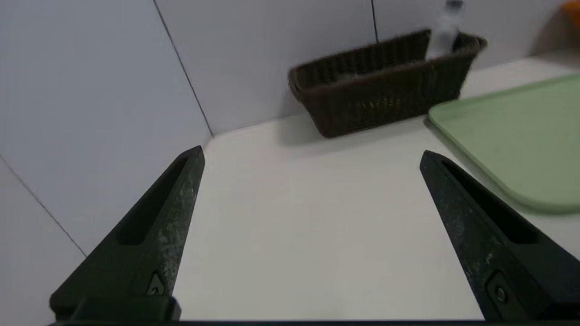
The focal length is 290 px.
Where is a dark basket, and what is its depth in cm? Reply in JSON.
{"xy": [385, 83], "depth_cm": 43.0}
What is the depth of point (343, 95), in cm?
44.2
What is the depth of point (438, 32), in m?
0.462
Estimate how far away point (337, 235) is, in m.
0.302
